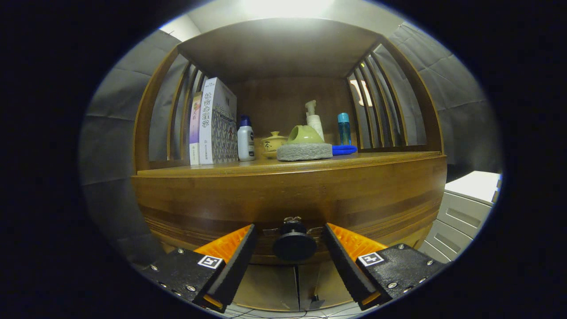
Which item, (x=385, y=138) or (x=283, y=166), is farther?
(x=385, y=138)

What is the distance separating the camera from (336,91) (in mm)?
481

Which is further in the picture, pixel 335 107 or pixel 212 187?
pixel 335 107

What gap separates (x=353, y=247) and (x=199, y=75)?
0.574 meters

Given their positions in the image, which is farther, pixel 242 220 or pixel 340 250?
pixel 242 220

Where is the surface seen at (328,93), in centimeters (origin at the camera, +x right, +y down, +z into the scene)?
(15.5, -31.7, 48.2)

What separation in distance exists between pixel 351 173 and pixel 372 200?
0.155ft

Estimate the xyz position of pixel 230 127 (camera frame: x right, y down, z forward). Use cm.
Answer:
(-16.7, -12.6, 38.4)

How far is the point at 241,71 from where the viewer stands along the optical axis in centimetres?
39.7

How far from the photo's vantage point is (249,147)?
0.361 m

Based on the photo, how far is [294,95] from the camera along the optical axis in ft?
1.584

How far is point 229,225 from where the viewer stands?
14.4 cm

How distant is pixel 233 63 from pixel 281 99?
24.1cm

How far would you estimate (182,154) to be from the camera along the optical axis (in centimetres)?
29.9

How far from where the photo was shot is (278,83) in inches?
18.81

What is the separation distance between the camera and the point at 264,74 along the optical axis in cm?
43.9

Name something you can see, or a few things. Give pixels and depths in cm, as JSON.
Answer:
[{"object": "white pump bottle", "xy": [313, 119], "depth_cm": 40.6}, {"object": "blue cap", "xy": [244, 121], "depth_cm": 35.9}, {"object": "wooden cabinet", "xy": [177, 208], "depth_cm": 14.4}, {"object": "small lidded teapot", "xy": [273, 142], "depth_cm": 37.1}, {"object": "blue cloth", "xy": [344, 149], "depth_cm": 33.4}, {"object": "blue-capped bottle", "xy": [344, 128], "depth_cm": 40.0}]

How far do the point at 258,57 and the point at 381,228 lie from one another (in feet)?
1.835
